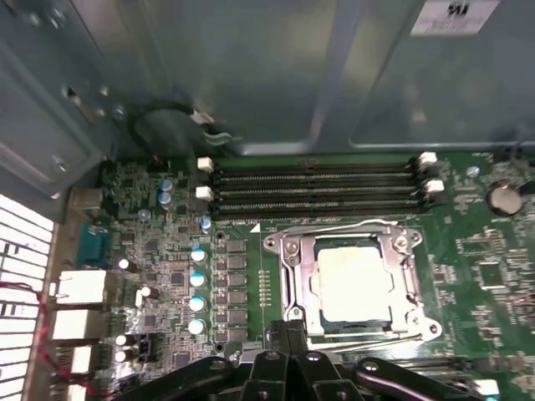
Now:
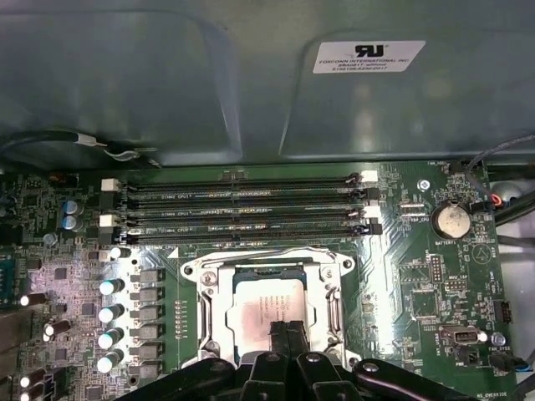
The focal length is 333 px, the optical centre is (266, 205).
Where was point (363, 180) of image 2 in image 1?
[423, 161]
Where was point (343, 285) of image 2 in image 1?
[414, 255]
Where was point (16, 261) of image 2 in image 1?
[112, 235]
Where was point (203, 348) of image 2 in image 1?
[288, 314]
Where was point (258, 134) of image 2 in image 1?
[341, 113]
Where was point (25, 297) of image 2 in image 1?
[124, 261]
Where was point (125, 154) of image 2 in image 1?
[221, 136]
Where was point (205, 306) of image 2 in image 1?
[288, 273]
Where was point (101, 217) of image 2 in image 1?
[198, 189]
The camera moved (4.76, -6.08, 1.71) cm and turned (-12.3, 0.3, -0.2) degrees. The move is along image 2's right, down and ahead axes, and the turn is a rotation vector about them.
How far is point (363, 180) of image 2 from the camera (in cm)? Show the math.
Same point in image 1: (423, 161)
Lens distortion: small
With the camera's turn undone = (423, 161) rotated by (12.3, -0.3, 0.2) degrees = (429, 86)
Shift in y = 86 - 180 = -94 px
Pixels from centre = 86 - 205 = -119 px
Depth = (focal length · move down - pixels from centre · move ahead) / shift = (333 · (-6.08) - (-119) · 1.71) / (-94) = (-2024.64 - (-203.49)) / (-94) = -1821.15 / (-94) = 19.4 cm
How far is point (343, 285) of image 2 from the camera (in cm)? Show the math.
Same point in image 1: (414, 255)
Lens distortion: small
With the camera's turn undone = (414, 255) rotated by (12.3, -0.3, 0.2) degrees = (411, 184)
Shift in y = 184 - 285 = -101 px
Pixels from centre = 184 - 205 = -21 px
Depth = (focal length · move down - pixels from centre · move ahead) / shift = (333 · (-6.08) - (-21) · 1.71) / (-101) = (-2024.64 - (-35.91)) / (-101) = -1988.73 / (-101) = 19.7 cm
